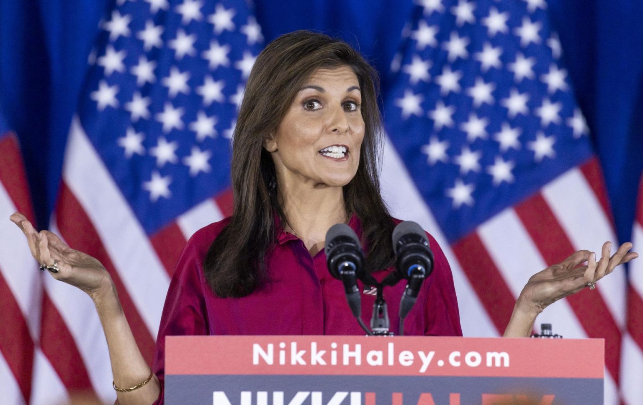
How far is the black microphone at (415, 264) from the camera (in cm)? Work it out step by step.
Opposite edges: (399, 223), (408, 313)
True size across the line of sight ~ 12.5 cm
Size in pixels = sqrt((408 - 399)**2 + (313 - 223)**2) = 90 px
Focal length ~ 6160 px
Depth = focal length * true size / size in pixels = 6160 * 12.5 / 90 = 855.6 cm
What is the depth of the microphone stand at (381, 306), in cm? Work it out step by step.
Opposite edges: (378, 283), (390, 335)
True size across the line of sight ~ 7.3 cm
Size in pixels = sqrt((390 - 378)**2 + (335 - 283)**2) = 53 px
Depth = focal length * true size / size in pixels = 6160 * 7.3 / 53 = 848.5 cm
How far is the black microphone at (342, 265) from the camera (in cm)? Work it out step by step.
Opposite edges: (341, 223), (357, 319)
True size across the line of sight ~ 13.3 cm
Size in pixels = sqrt((357 - 341)**2 + (319 - 223)**2) = 97 px
Depth = focal length * true size / size in pixels = 6160 * 13.3 / 97 = 844.6 cm
